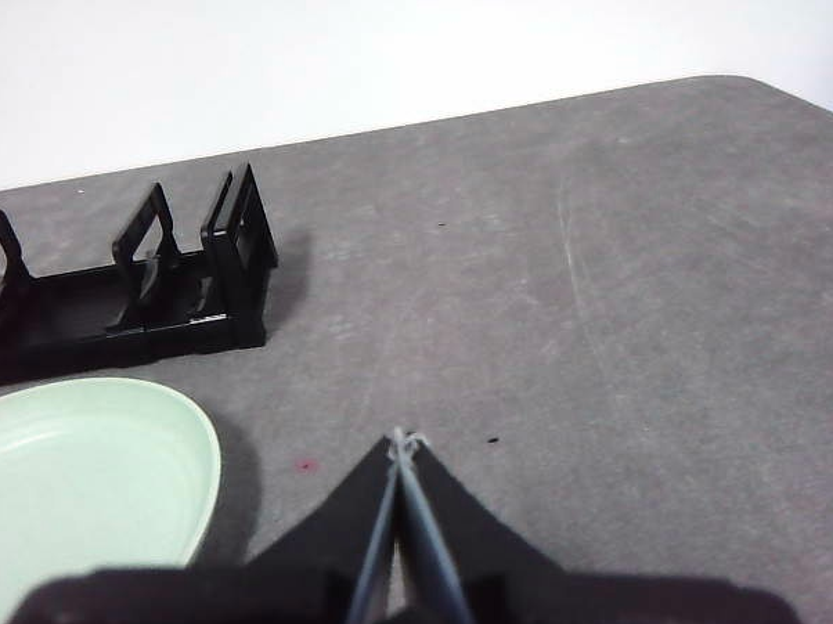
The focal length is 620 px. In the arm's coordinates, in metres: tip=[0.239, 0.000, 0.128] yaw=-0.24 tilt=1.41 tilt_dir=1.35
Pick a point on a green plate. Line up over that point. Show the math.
Green plate: pixel (69, 483)
Spot straight below the gripper: below the image
Offset right in the image ≈ -0.179 m
Offset up in the image ≈ 0.134 m
Image right, in the arm's axes = (cos(yaw), sin(yaw)) = (cos(-0.24), sin(-0.24)) = (0.971, -0.238)
Image up, in the arm's axes = (-sin(yaw), cos(yaw)) = (0.238, 0.971)
Move = offset right × image right + offset up × image up = -0.179 × (0.971, -0.238) + 0.134 × (0.238, 0.971) = (-0.142, 0.173) m
Goal = tip + move = (0.239, 0.000) + (-0.142, 0.173) = (0.097, 0.173) m
Distance to move = √((-0.142)² + 0.173²) = 0.224 m
Lined up to begin with (within 0.02 m)? 0.224 ≥ 0.02, so no
